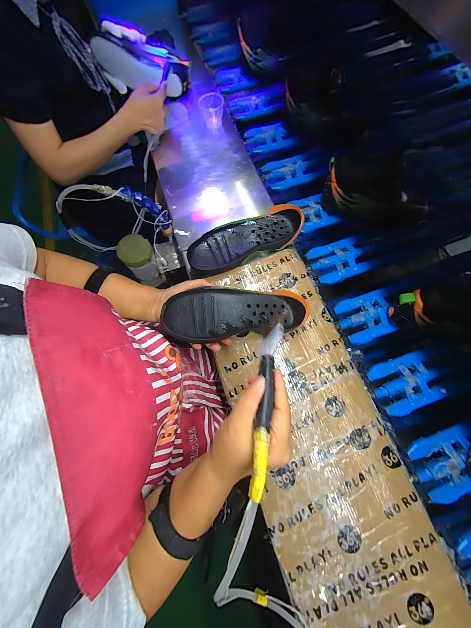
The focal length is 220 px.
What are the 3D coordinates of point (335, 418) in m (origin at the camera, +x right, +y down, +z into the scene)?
(0.170, 0.177, 0.375)

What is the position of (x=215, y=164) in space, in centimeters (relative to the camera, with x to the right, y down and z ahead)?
(-5.0, -38.1, 56.6)

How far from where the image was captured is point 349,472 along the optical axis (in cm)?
35.5

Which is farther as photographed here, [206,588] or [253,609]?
[206,588]

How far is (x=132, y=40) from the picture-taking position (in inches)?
21.44

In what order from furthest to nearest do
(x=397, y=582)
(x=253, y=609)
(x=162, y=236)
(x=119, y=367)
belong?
(x=253, y=609) > (x=162, y=236) > (x=397, y=582) > (x=119, y=367)

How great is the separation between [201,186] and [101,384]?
513mm

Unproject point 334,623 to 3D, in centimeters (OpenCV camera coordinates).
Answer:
(13.8, 42.8, 30.8)

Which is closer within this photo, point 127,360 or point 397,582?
point 127,360

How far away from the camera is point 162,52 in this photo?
57.2 centimetres

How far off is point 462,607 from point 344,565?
0.15 meters

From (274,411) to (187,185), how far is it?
0.55 m

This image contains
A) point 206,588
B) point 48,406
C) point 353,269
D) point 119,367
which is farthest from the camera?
point 206,588

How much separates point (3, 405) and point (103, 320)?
0.10 m

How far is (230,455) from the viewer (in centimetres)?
20.9

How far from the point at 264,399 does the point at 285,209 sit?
15.53 inches

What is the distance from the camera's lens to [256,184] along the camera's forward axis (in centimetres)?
53.4

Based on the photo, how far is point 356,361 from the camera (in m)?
0.42

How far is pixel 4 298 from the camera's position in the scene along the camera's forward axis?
16.6cm

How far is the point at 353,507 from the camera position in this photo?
340mm

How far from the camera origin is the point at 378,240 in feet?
1.70

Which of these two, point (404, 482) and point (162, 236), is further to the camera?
point (162, 236)
